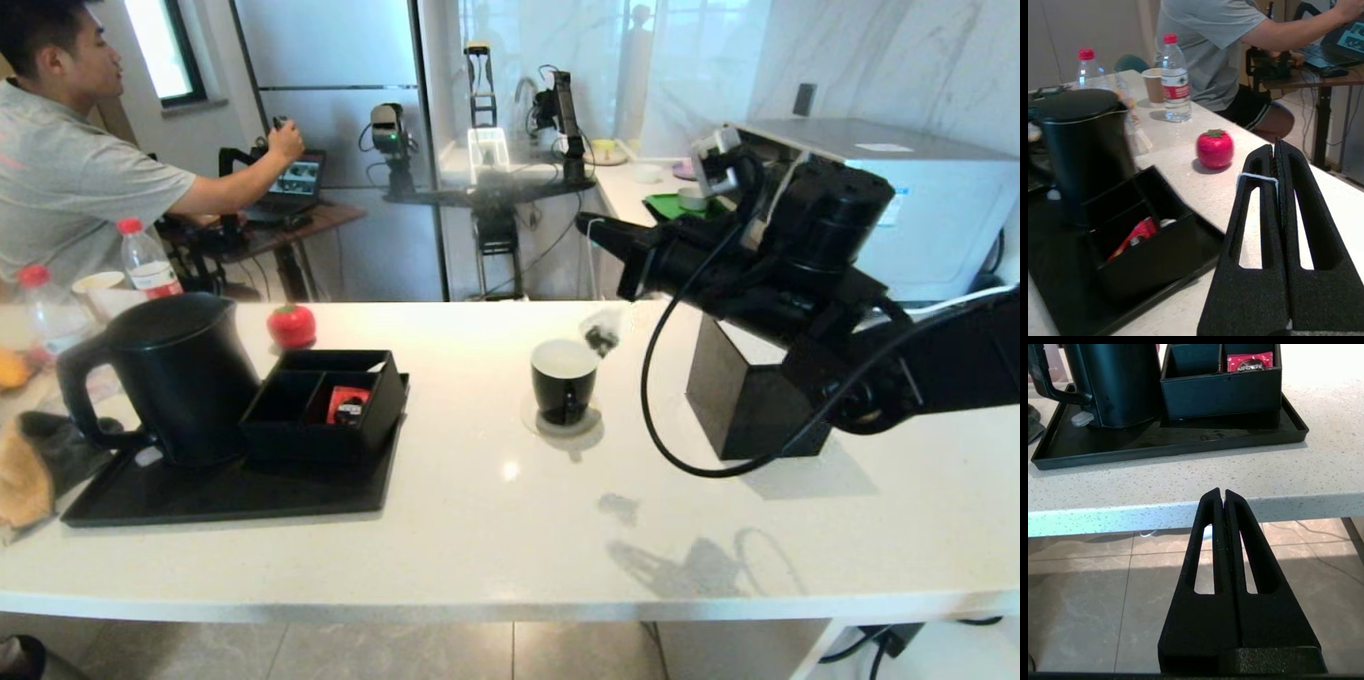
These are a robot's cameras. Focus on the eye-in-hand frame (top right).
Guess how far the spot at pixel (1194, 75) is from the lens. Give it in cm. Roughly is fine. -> 136 cm
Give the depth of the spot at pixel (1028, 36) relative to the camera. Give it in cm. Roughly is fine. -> 199 cm
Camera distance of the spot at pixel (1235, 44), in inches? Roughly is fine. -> 51 in
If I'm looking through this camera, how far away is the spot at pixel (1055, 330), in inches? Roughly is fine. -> 18 in
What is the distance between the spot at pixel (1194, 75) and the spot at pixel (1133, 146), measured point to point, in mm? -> 638 mm
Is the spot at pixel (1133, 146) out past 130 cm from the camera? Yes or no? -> no
